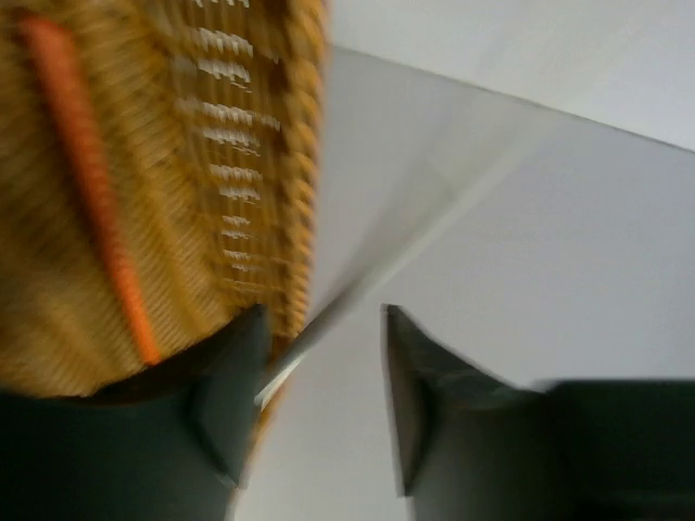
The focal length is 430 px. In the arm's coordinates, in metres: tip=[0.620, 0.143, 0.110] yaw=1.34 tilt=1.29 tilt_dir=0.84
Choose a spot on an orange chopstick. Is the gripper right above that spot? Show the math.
Orange chopstick: pixel (51, 46)
Going straight down, the gripper lands at: (123, 244)
Offset right in the picture ≈ 0.035 m, after correcting for the viewing angle (in raw pixels, the point is left of the landing spot)
Offset up in the picture ≈ 0.061 m
Picture right, in the arm's axes = (cos(yaw), sin(yaw)) = (cos(1.34), sin(1.34)) = (0.229, 0.973)
Picture up, in the arm's axes = (-sin(yaw), cos(yaw)) = (-0.973, 0.229)
Move = offset right × picture right + offset up × picture up = 0.035 × (0.229, 0.973) + 0.061 × (-0.973, 0.229) = (-0.051, 0.048) m
New position = tip + move = (0.620, 0.143) + (-0.051, 0.048) = (0.569, 0.191) m
Length of the move = √((-0.051)² + 0.048²) = 0.070 m
Lined up (within 0.02 m)? 0.070 ≥ 0.02, so no
